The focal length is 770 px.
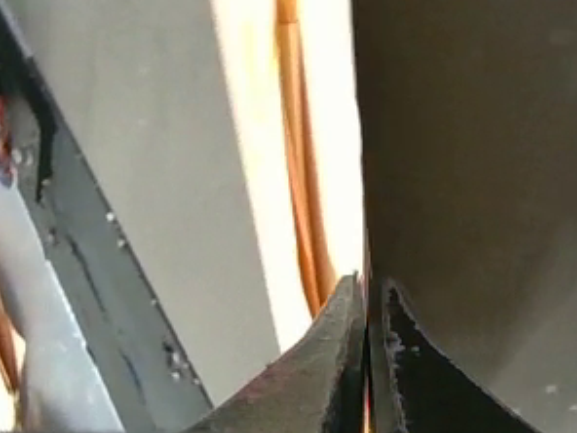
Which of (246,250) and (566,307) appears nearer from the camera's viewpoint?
(566,307)

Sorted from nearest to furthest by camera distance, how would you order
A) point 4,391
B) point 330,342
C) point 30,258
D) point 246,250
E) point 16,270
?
point 330,342, point 246,250, point 30,258, point 16,270, point 4,391

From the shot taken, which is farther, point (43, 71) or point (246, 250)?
point (43, 71)

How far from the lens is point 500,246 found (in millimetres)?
174

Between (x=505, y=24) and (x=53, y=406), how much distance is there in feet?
1.741

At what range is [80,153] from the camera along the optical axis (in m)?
0.432

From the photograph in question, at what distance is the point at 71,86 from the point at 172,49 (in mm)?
136

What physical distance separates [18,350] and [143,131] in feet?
1.236

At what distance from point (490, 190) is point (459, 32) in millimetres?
37

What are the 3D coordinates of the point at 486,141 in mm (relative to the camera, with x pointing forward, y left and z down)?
(170, -45, -17)

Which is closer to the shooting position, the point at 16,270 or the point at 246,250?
the point at 246,250

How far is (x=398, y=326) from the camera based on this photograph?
0.122m

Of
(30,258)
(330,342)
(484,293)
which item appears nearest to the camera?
(330,342)

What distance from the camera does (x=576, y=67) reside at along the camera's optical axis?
0.145 m

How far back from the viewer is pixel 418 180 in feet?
0.636

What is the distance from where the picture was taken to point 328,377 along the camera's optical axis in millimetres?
100

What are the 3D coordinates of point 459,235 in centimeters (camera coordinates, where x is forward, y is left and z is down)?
(18.5, -4.2, 0.5)

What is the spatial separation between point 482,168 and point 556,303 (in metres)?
0.035

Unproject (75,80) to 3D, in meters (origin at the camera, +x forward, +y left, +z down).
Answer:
(0.415, 0.110, -0.071)

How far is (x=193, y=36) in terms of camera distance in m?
0.284

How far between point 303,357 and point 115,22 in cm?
27.2

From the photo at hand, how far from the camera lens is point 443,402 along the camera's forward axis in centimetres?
9.1

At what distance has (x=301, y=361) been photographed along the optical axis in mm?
106
